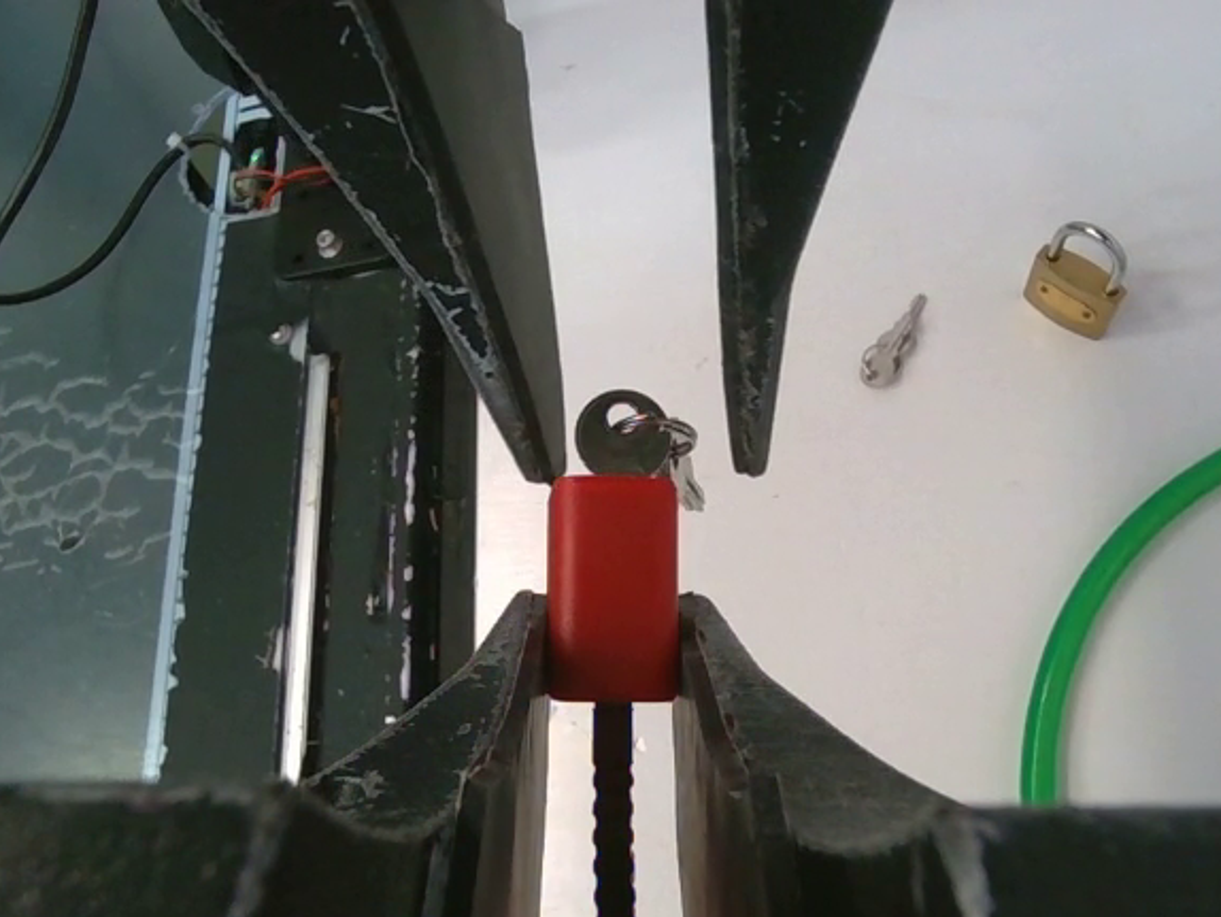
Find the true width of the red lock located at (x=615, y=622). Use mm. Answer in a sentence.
Measured across, the red lock located at (x=615, y=622) comes to 17 mm.
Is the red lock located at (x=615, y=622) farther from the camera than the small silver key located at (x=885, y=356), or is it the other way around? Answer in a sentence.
Between the red lock located at (x=615, y=622) and the small silver key located at (x=885, y=356), the one lying at greater depth is the small silver key.
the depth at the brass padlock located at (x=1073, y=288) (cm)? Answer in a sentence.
The brass padlock located at (x=1073, y=288) appears at a camera distance of 36.2 cm.
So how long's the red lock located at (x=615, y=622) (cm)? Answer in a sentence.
Lengthwise, the red lock located at (x=615, y=622) comes in at around 3.0 cm.
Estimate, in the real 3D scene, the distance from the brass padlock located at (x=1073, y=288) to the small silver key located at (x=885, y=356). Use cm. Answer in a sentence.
The vector from the brass padlock located at (x=1073, y=288) to the small silver key located at (x=885, y=356) has a length of 7.6 cm.
